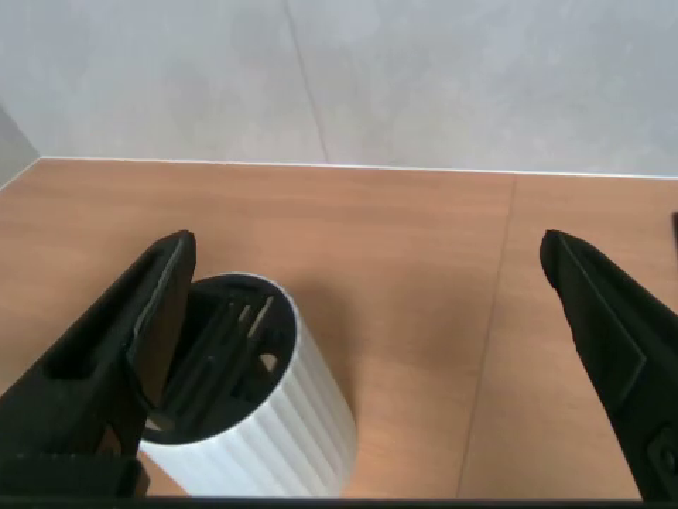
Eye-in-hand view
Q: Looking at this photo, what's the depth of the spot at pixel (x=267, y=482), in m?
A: 0.322 meters
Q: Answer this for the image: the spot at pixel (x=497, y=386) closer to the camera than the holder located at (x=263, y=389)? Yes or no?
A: no
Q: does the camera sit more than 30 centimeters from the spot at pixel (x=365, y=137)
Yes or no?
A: yes
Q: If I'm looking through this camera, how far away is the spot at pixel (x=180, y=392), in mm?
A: 314 millimeters
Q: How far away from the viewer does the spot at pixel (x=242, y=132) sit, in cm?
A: 79.4 centimeters
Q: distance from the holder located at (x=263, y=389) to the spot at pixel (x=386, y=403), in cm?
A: 22.1 centimeters
